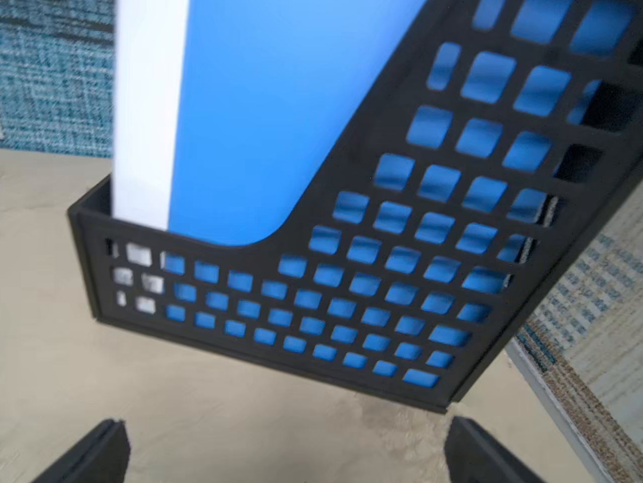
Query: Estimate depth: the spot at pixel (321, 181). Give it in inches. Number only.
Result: 6.2
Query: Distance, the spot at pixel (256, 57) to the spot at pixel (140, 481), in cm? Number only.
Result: 21.3
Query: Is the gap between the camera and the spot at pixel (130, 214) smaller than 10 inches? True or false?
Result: true
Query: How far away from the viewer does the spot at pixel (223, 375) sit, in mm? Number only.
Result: 223
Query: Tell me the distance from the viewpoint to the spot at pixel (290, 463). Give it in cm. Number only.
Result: 19.4
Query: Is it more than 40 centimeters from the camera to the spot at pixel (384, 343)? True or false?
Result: false
